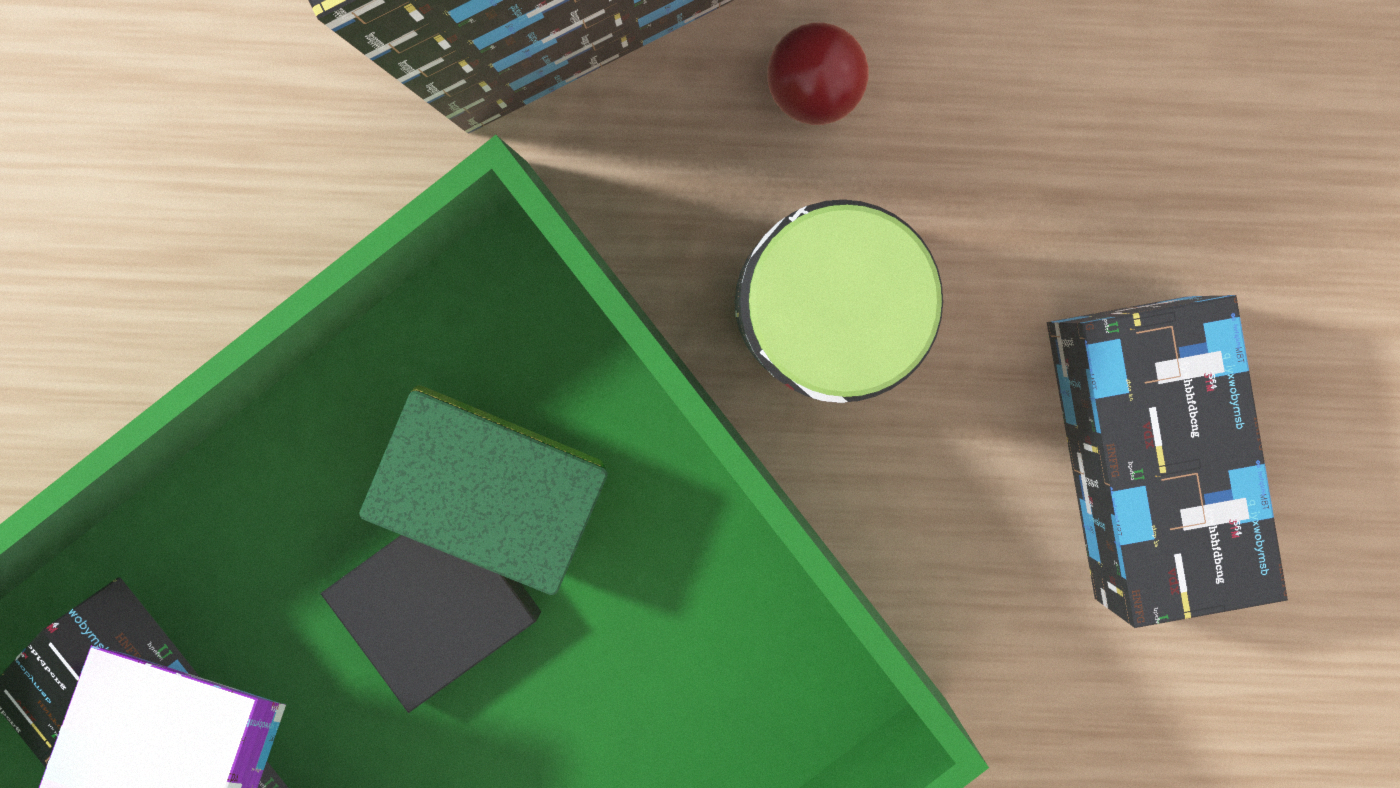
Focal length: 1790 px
the ball located at <817, 73> further than 100 centimetres from cam
(Y/N) -> N
How far into the scene is the box located at <1168, 459>, counting from the camera? In centimetres, please. No need to be exact. -> 71 centimetres.
Determine whether the spot at pixel <11, 714> is positioned at a distance of less than 48 centimetres from the camera. (Y/N) -> N
Now find how far the sponge located at <484, 490> is from the box located at <1168, 459>. In centimetres, please. No need to be exact. -> About 27 centimetres, straight-line.
How far from the spot at pixel <47, 206> is the spot at pixel <490, 407>? In centimetres, please. No need to be exact. -> Estimated: 21 centimetres.
Say the depth of the sponge located at <484, 490>. In centimetres, please. No need to be exact. -> 73 centimetres or so.
What's the camera depth reading for the spot at pixel <1175, 96>? In centimetres, please. No need to be exact. -> Close to 78 centimetres.
What's the camera depth reading for the spot at pixel <490, 407>? In centimetres, please. No need to be exact. -> 78 centimetres.
